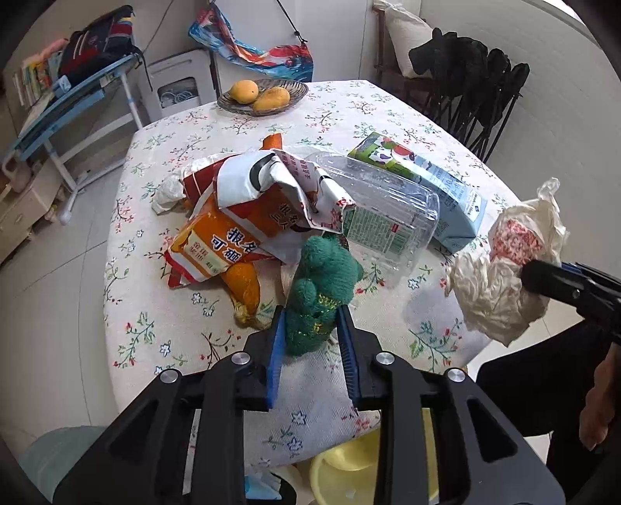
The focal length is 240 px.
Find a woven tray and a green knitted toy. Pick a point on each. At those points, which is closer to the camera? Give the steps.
Woven tray: pixel (296, 88), depth: about 34.4 cm
Green knitted toy: pixel (328, 272), depth: about 10.6 cm
Depths: 10.6 < 34.4
Closer to the camera: green knitted toy
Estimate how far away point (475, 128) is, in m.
0.859
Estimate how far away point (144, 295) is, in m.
0.159
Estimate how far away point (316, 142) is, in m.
0.273
